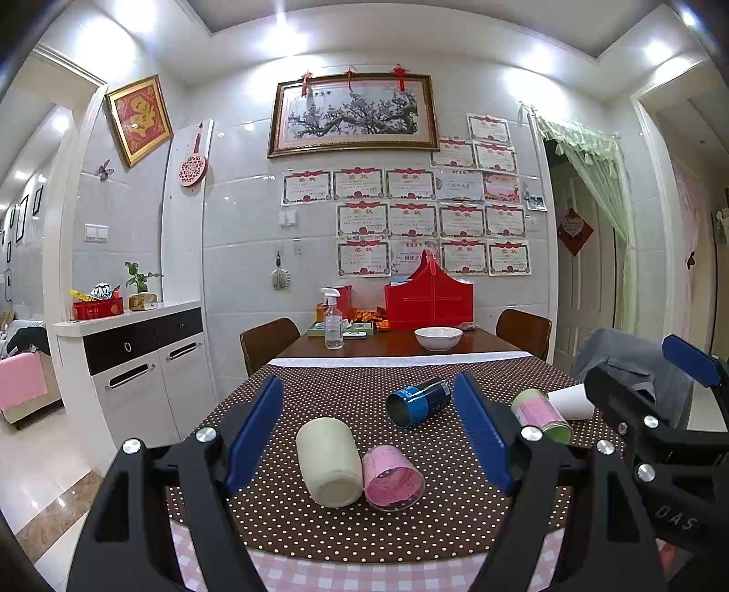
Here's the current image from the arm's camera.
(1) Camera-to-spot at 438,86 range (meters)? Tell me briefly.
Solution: 1.34 m from the camera.
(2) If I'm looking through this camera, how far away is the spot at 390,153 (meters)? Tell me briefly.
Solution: The camera is 1.40 m from the spot at 390,153.
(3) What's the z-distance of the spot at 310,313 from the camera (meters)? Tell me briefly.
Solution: That's 1.50 m.
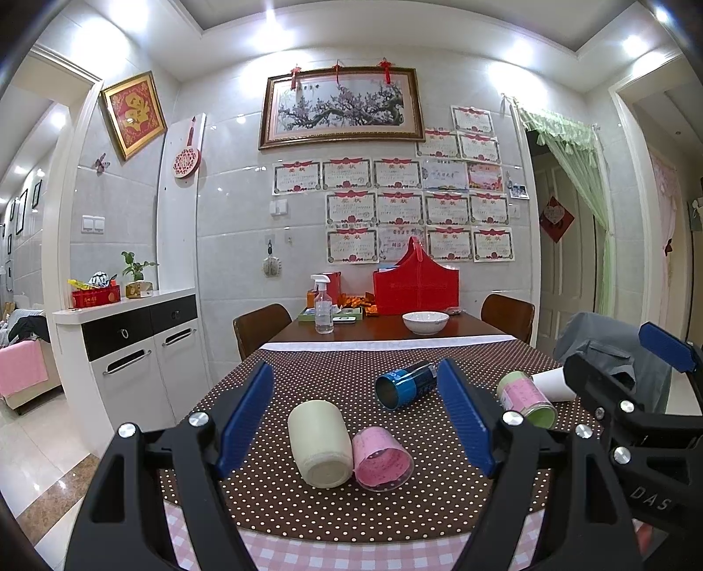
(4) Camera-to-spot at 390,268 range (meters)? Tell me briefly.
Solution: 1.42 m from the camera.
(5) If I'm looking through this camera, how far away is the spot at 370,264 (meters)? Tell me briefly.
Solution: The camera is 1.47 m from the spot at 370,264.
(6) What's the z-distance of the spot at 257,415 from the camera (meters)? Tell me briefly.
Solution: That's 0.09 m.
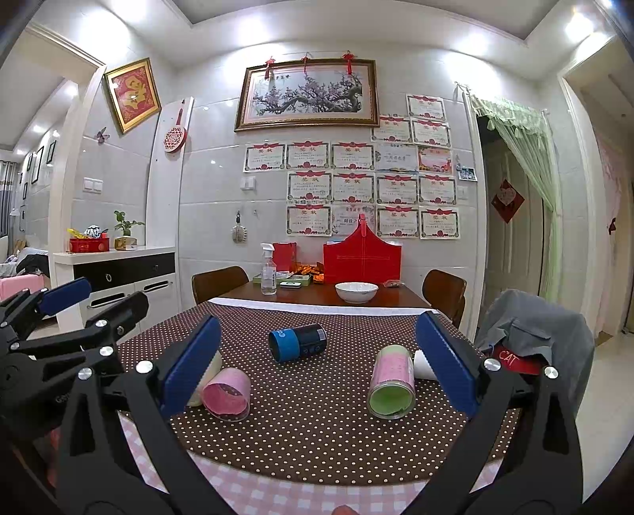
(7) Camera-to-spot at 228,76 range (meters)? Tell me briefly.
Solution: 1.52 m from the camera.
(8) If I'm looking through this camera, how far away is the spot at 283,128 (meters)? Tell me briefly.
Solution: The camera is 1.49 m from the spot at 283,128.
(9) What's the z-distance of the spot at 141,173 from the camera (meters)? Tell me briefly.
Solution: That's 1.50 m.
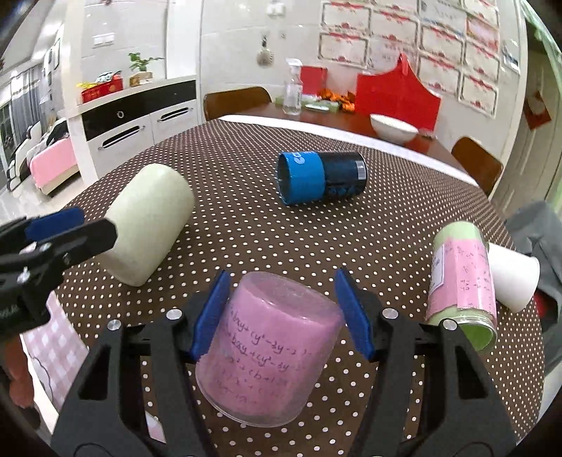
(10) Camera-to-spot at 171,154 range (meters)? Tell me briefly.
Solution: 0.40 m from the camera.
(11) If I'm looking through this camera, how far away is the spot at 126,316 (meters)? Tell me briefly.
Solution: The camera is 0.14 m from the spot at 126,316.
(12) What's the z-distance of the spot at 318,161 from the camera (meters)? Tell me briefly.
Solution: That's 0.25 m.
